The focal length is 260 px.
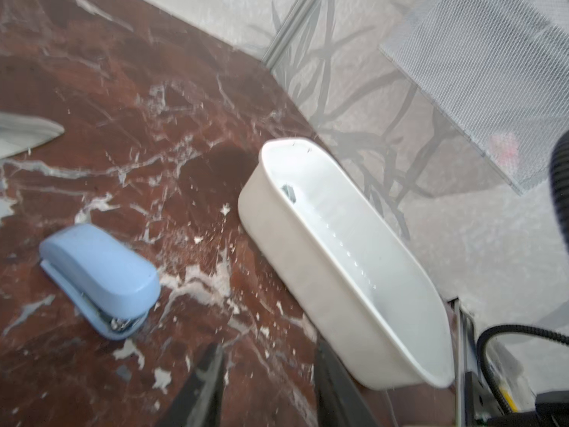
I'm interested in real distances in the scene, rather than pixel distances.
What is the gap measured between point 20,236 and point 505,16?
2.246 feet

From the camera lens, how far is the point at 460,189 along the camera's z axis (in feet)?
1.82

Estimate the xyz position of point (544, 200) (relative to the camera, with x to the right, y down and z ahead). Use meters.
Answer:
(0.468, -0.022, 0.496)

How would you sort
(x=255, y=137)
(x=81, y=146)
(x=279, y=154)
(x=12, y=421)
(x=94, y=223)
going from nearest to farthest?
(x=12, y=421) → (x=94, y=223) → (x=81, y=146) → (x=279, y=154) → (x=255, y=137)

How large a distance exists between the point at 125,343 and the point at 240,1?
0.66 metres

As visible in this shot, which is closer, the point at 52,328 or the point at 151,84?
the point at 52,328

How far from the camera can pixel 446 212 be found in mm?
572

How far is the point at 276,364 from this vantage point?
193mm

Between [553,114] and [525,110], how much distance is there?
0.04 metres

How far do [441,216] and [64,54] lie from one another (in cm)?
66.5

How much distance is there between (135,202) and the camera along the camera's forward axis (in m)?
0.19

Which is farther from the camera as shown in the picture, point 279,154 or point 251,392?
point 279,154

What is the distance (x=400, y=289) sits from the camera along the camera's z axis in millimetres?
329

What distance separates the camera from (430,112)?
56.3 cm

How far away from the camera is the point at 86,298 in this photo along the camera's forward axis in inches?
5.05

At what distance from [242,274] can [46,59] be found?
244 millimetres

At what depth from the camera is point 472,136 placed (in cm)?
44.4

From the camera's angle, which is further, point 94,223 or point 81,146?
point 81,146

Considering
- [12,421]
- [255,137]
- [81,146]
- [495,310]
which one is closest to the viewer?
[12,421]

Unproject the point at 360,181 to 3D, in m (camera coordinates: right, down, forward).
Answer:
(0.189, -0.074, 0.658)

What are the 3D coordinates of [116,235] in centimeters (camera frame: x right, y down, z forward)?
(-11.3, 1.4, 16.5)

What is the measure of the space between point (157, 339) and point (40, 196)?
10.9 centimetres

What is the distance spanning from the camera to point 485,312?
56.3 centimetres
